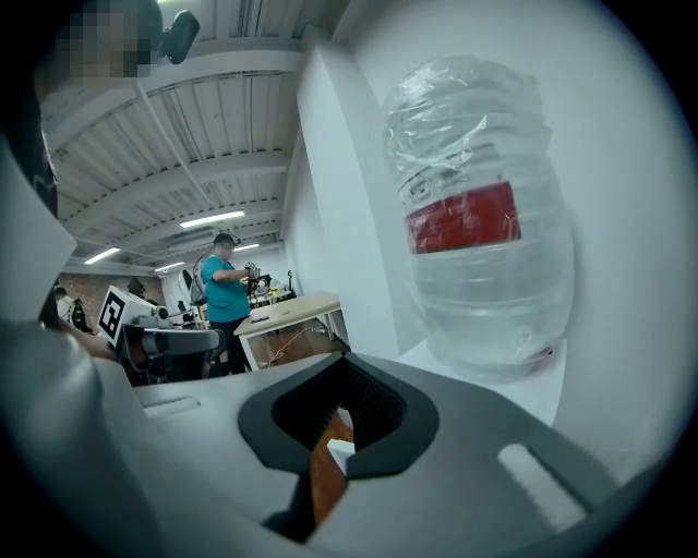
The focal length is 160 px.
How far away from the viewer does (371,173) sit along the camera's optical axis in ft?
1.873

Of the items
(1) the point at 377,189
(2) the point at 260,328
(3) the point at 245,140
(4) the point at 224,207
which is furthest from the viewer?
(4) the point at 224,207

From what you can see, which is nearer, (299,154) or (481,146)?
(481,146)

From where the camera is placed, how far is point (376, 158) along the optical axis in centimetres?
58.6

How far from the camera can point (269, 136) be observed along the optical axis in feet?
6.087

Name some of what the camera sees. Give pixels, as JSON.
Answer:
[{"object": "bottle", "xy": [480, 229]}]

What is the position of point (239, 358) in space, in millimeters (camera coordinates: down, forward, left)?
(856, 1399, 1113)

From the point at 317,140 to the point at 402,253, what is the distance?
834 mm

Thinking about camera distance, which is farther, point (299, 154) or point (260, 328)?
point (299, 154)

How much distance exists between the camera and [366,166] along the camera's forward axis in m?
0.566

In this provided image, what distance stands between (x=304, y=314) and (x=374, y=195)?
3.559 ft

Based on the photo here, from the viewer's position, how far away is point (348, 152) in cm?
59.8

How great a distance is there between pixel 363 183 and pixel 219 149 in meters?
2.697

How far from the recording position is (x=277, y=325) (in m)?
1.242

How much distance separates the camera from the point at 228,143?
166.2cm

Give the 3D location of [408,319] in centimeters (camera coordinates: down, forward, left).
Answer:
(17.5, 59.9, -22.9)

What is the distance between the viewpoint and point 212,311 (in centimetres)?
133.1

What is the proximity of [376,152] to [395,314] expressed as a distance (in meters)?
0.658
